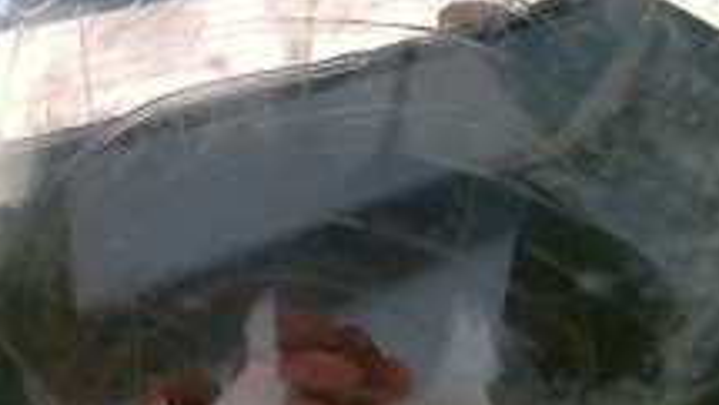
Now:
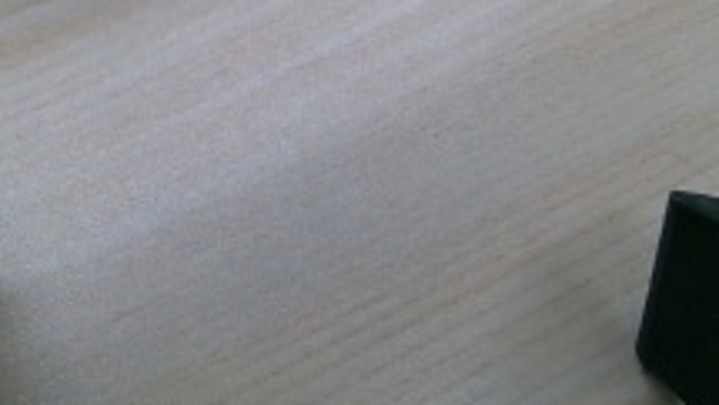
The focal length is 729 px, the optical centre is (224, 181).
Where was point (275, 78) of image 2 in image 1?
out of view
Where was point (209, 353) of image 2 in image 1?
out of view
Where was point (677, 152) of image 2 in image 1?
out of view
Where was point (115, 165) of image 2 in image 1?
out of view
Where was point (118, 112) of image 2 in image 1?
out of view
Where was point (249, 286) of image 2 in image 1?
out of view
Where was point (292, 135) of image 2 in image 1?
out of view
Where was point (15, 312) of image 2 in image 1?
out of view
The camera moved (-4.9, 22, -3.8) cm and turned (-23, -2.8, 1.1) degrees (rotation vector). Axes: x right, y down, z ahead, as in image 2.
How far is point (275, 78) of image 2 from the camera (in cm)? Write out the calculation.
Same point in image 1: out of view, so can't triangulate
Depth by eye ≈ 11.9 cm
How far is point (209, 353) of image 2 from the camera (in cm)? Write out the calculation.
Same point in image 1: out of view, so can't triangulate
Depth by eye ≈ 10.0 cm
